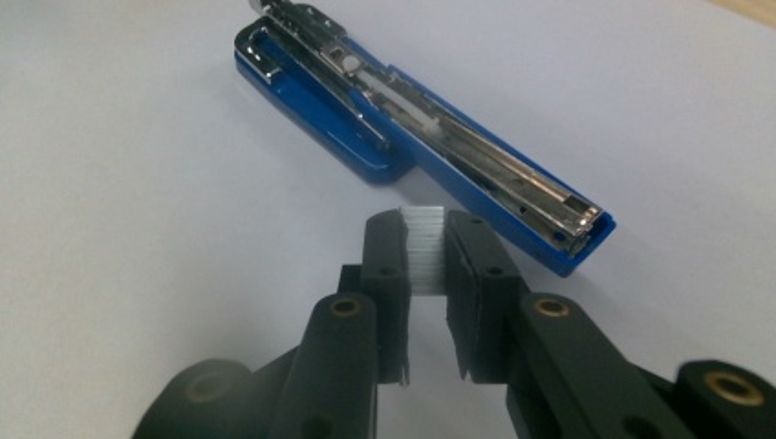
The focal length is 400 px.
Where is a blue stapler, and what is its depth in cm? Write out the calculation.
Location: (387, 125)
Opposite edges: (385, 182), (442, 101)
Apparent size = √((442 − 385)² + (182 − 101)²) = 99 px
True size ≈ 4.2 cm
Distance = focal length × true size ÷ apparent size = 400 × 4.2 ÷ 99 = 17.0 cm
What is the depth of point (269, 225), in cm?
17.7
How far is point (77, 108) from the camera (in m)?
0.23
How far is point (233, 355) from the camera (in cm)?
15.1
